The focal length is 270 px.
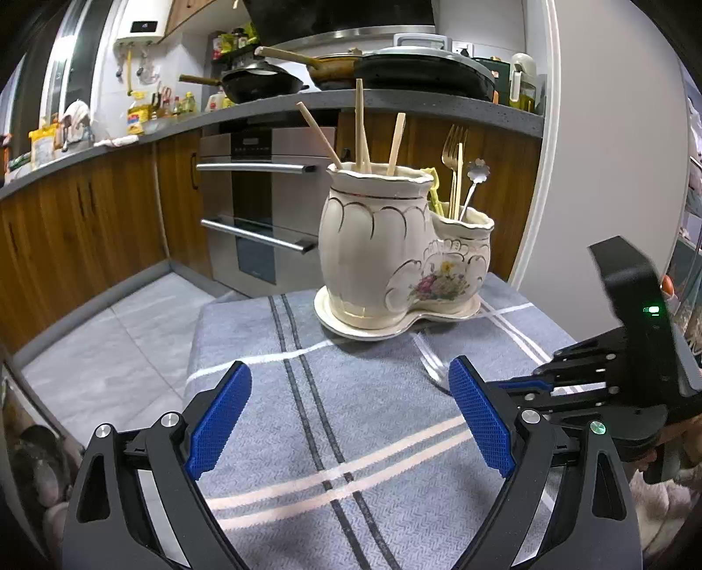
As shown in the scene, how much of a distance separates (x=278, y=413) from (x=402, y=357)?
0.394ft

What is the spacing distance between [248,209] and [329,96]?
444 mm

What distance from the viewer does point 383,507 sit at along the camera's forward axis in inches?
4.81

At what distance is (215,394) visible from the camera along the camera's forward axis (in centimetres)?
8.2

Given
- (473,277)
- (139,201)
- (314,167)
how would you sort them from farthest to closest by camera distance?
1. (139,201)
2. (314,167)
3. (473,277)

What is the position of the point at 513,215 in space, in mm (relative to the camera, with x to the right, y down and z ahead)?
(314, -144, 439)

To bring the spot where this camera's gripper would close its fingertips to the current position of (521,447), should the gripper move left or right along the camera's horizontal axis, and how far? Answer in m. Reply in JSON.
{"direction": "right", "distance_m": 0.051}

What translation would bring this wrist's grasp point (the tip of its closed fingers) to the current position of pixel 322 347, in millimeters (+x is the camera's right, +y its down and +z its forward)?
(-26, 18, 110)

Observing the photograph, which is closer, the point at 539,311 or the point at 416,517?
the point at 416,517

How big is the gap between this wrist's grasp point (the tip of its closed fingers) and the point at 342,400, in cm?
8.1

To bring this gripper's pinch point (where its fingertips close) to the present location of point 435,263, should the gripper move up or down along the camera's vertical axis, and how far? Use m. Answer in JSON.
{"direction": "up", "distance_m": 0.057}

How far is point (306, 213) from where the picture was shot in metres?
0.681

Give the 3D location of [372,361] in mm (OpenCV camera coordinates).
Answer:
(19, 63, 232)

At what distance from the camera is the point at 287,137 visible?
0.601m

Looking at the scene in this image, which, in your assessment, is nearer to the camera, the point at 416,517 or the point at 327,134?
the point at 416,517

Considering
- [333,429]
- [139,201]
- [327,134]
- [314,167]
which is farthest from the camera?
[139,201]

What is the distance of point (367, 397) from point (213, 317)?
17.9cm

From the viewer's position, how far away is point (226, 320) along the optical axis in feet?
0.846

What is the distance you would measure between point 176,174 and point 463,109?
1.109 metres

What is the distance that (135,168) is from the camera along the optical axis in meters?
0.874

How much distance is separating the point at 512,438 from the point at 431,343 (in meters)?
0.198

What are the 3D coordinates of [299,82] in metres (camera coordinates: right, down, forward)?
(-0.219, -0.877, 0.880)

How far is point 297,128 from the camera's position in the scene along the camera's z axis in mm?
578

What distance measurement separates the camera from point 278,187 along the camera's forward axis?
2.248ft

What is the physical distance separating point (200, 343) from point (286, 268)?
596 millimetres

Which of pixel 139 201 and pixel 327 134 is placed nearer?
pixel 327 134

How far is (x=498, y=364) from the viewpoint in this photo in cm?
23.4
